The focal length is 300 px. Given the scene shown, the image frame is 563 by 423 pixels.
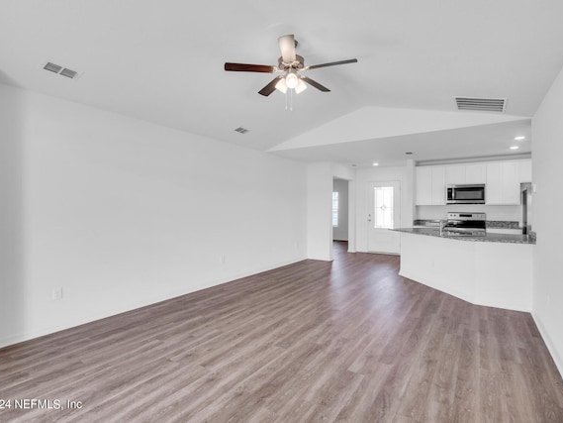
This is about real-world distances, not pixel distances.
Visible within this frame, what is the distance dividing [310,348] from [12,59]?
3.75 m

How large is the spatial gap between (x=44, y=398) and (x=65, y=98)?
2963 mm

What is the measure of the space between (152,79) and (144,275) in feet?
8.36

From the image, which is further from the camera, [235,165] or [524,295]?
[235,165]

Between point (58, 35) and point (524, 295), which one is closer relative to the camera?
point (58, 35)

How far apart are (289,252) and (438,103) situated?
14.6ft

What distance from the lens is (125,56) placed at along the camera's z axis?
2910 mm

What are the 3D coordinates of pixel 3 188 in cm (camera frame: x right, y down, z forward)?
(-273, -22, 310)

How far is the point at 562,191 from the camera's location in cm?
243

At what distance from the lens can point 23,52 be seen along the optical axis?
106 inches

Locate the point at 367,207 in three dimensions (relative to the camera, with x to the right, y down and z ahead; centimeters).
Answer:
(256, -12, 897)

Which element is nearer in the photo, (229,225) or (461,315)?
(461,315)

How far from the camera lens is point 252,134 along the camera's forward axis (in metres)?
5.30

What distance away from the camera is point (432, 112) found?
4.37m

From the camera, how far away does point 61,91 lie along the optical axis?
3342 mm

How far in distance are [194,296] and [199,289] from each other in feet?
1.11

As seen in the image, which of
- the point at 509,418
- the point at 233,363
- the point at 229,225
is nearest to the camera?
the point at 509,418

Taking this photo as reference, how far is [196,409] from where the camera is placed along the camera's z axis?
2.08m

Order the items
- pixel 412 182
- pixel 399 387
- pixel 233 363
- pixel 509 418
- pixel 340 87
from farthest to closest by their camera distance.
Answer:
pixel 412 182, pixel 340 87, pixel 233 363, pixel 399 387, pixel 509 418

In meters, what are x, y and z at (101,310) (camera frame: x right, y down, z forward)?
(-2.20, 1.21, 3.81)

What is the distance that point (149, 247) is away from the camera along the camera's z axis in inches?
172

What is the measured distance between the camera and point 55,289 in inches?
135

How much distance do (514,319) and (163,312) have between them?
14.3 ft
